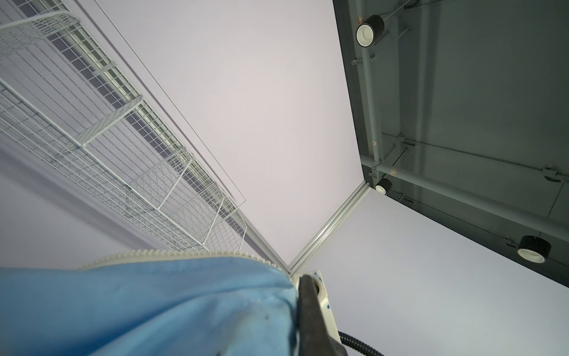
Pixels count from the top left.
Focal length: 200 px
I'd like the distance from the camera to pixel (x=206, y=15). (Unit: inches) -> About 15.1 inches.
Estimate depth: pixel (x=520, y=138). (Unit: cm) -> Maybe 194.7 centimetres.
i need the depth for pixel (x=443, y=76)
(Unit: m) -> 2.133 metres from the camera.
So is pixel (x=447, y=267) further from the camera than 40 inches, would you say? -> nope
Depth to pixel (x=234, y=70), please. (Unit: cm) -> It's 44.7 centimetres away.
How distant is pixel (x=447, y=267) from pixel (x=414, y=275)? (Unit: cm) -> It comes to 11.2 centimetres.
